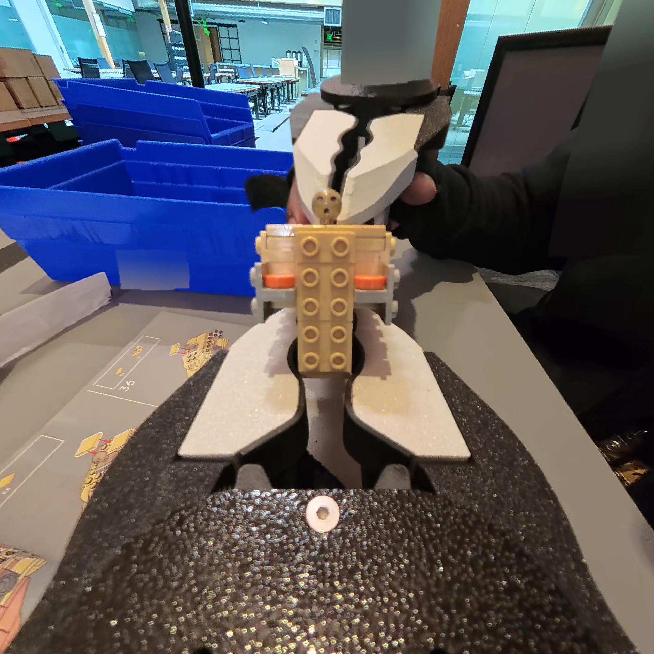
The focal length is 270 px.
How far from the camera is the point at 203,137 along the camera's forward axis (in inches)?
19.87

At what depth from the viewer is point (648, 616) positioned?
0.132 m

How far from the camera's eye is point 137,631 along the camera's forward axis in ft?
0.122

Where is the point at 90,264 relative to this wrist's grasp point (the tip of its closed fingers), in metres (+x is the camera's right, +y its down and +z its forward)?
(-0.244, -0.053, 0.140)

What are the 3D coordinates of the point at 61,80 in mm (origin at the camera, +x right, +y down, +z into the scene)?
(-479, -444, 495)

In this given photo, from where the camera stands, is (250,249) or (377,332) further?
(250,249)

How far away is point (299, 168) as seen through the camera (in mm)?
130

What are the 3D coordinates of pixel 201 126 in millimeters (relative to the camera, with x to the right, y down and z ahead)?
(-225, -360, 493)

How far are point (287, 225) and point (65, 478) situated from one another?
0.202m

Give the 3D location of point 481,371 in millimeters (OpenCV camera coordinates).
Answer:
(135, 39, 239)

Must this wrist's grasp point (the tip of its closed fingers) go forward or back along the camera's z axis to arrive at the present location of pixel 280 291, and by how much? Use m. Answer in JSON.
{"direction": "back", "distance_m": 0.070}

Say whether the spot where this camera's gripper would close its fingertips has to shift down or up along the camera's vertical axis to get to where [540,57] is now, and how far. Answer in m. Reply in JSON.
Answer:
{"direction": "up", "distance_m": 0.570}

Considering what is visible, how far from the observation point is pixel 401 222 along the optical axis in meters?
0.266

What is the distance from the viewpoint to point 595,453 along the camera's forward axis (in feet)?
0.624

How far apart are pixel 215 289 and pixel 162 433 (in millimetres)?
249

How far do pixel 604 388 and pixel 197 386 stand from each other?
322 mm

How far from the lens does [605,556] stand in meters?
0.148

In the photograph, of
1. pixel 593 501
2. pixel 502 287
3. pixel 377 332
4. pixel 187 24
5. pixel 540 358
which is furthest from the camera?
pixel 187 24

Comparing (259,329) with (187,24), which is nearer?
(259,329)

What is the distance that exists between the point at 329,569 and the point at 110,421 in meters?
0.209

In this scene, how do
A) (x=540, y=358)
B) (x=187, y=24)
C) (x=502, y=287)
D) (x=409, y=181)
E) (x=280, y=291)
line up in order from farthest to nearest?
(x=187, y=24), (x=502, y=287), (x=540, y=358), (x=409, y=181), (x=280, y=291)

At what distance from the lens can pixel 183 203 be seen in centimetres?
22.2

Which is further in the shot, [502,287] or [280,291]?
[502,287]

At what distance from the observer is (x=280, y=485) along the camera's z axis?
0.541 ft

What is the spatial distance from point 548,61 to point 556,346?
69.1cm

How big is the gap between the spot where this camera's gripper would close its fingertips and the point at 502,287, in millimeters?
439

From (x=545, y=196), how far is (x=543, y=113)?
519 mm
